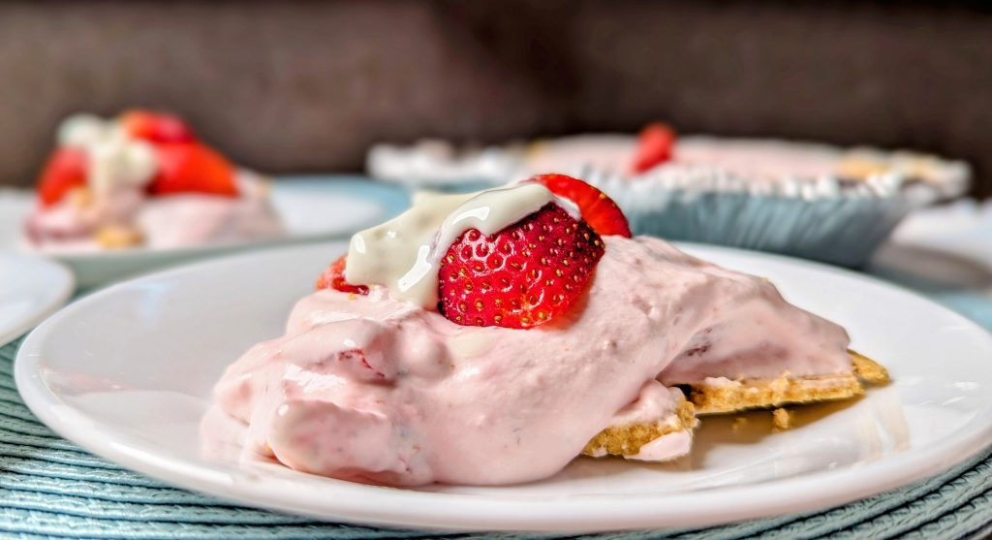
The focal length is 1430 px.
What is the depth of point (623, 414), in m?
0.264
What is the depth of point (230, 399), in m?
0.270
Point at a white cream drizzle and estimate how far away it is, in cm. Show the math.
Location: (432, 237)
Endpoints: (345, 276), (543, 187)
Span in the image = sqrt((543 - 345)^2 + (276 - 187)^2) = 217 px
Physical span ≈ 4.3 cm
Depth = focal length * physical span / span in the image = 1430 * 4.3 / 217 = 28.3 cm
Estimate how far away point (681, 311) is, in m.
0.276
